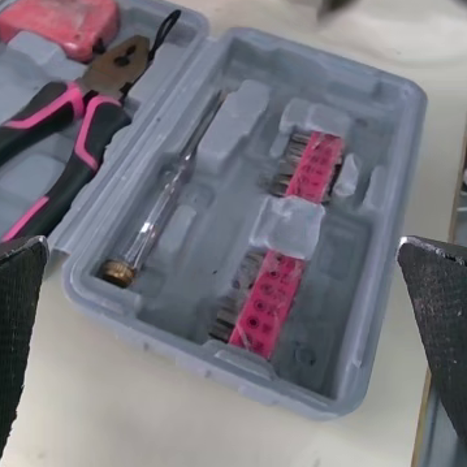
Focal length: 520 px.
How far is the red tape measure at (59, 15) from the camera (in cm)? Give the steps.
Actual span ≈ 6.3 cm
Endpoints: (12, 3), (116, 30)
Span in pixels = sqrt((116 - 12)^2 + (30 - 3)^2) = 107 px
Depth = focal length * actual span / span in pixels = 520 * 6.3 / 107 = 30.6 cm
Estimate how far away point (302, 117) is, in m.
0.266
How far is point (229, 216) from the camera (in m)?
0.236
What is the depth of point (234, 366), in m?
0.182
